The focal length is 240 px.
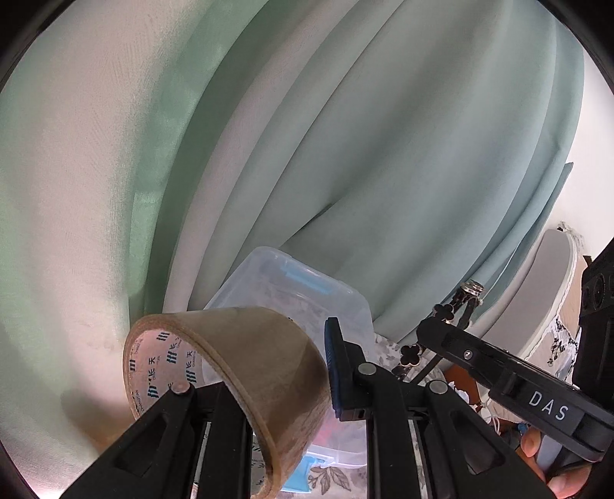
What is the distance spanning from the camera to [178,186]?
29.9cm

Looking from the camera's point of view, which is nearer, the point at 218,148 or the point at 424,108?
the point at 218,148

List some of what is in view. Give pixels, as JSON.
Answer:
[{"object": "clear plastic container", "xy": [307, 296]}]

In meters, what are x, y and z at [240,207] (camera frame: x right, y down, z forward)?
(-0.101, -0.087, 0.349)

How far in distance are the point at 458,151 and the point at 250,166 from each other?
380mm

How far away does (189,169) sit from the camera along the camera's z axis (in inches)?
11.17

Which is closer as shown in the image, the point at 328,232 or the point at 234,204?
the point at 234,204

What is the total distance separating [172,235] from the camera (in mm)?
358

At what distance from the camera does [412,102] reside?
331 millimetres

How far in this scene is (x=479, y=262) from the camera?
17.36 inches

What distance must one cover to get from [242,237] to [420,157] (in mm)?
355

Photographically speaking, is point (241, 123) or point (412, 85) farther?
point (412, 85)

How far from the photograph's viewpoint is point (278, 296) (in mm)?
419

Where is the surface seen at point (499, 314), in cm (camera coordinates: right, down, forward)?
(55.1, 14.2, 48.8)

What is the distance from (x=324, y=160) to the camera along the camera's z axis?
39.4cm

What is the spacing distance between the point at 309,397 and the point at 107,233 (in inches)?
5.50

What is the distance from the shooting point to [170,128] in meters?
0.193

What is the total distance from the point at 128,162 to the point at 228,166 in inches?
5.98
